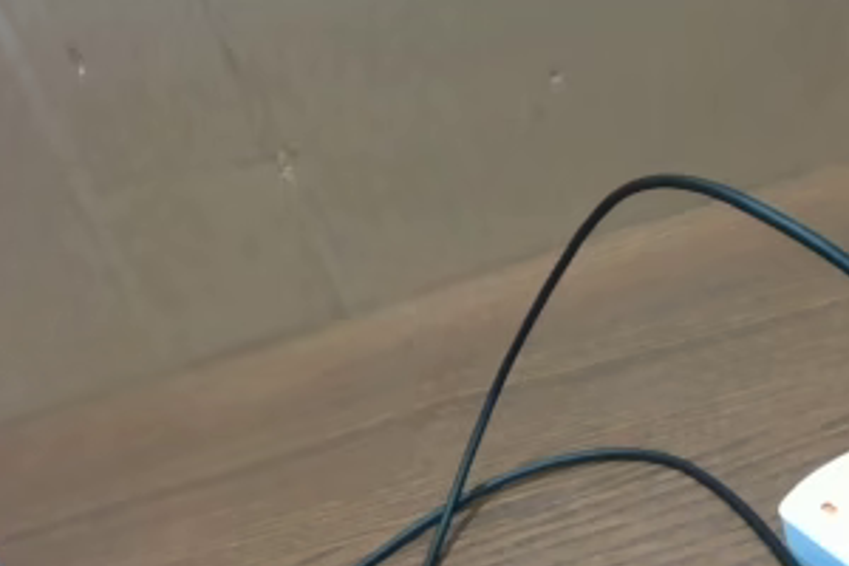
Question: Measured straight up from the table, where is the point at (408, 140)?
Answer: 10.5 centimetres

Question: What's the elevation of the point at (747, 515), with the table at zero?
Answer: 0.0 centimetres

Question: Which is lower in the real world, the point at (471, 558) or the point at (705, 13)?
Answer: the point at (471, 558)

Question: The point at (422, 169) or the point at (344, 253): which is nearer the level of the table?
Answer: the point at (344, 253)

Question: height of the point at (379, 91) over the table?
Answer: 14.2 centimetres

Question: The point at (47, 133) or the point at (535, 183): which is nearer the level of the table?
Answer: the point at (535, 183)

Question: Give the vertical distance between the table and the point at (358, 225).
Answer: 6.0 centimetres

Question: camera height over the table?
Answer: 25.4 centimetres

